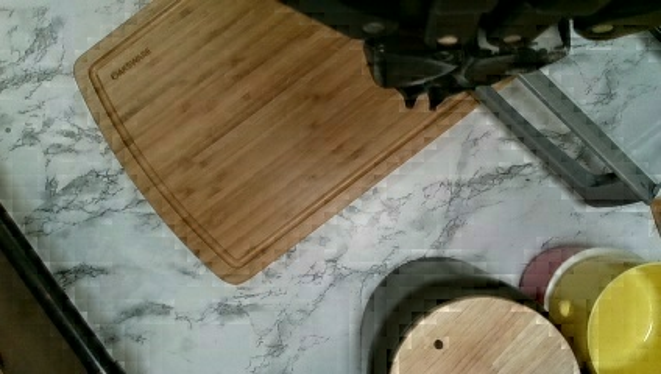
Estimate depth: the round wooden-lidded dark canister @ column 468, row 340. Answer in millimeters. -> 350mm
How far does the spot at pixel column 395, row 328 sit from the spot at pixel column 197, row 169, in millimeters? -> 264mm
Camera distance of the spot at pixel column 215, row 226, in millimeters? -> 499mm
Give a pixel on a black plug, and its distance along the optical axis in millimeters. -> I can't answer that: there isn't a black plug in the photo.
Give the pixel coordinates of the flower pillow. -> I can't find the flower pillow in this picture.
